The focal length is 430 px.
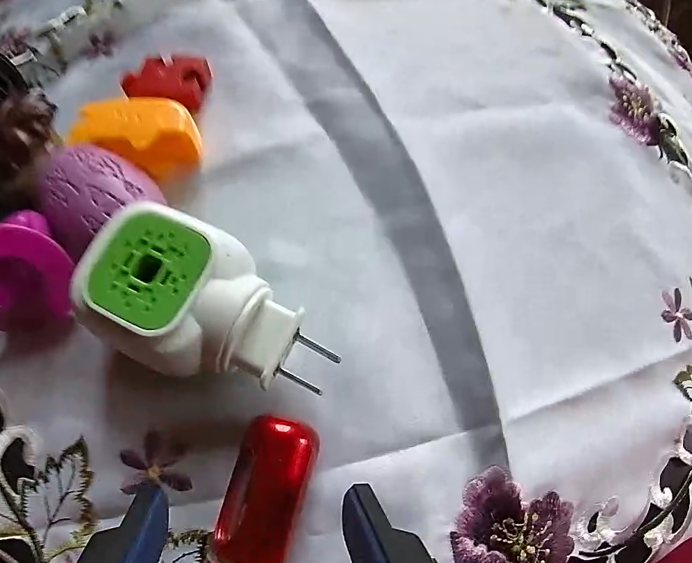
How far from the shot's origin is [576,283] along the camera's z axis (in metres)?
0.177

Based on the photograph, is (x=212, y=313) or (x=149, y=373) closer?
(x=212, y=313)

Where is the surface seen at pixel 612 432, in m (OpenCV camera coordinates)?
(0.120, 0.055, 0.152)

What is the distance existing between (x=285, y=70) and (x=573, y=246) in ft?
0.551

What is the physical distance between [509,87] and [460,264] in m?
0.130

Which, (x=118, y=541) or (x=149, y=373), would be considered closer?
(x=118, y=541)

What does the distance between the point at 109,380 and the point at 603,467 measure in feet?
0.686

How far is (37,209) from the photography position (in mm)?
161

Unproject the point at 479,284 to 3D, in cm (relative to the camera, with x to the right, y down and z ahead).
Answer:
(5.5, -0.1, 17.1)

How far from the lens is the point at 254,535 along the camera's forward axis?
0.353ft

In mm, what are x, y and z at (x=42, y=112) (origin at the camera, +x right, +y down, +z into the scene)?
(-143, -96, 166)

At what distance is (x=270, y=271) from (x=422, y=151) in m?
0.092

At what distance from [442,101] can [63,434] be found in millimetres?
239

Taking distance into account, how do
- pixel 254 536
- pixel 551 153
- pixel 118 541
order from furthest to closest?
pixel 551 153, pixel 254 536, pixel 118 541

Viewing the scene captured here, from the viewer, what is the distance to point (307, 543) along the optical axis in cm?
12.9

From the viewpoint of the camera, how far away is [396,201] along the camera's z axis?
18.3 centimetres

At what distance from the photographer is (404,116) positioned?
203mm

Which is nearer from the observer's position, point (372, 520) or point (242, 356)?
point (372, 520)

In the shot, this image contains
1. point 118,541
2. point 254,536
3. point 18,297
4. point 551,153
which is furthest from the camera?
point 551,153

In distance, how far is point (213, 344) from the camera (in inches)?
4.76

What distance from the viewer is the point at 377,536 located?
79 mm

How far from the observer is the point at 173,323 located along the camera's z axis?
0.117m

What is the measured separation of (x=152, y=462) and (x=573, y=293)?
19.0cm
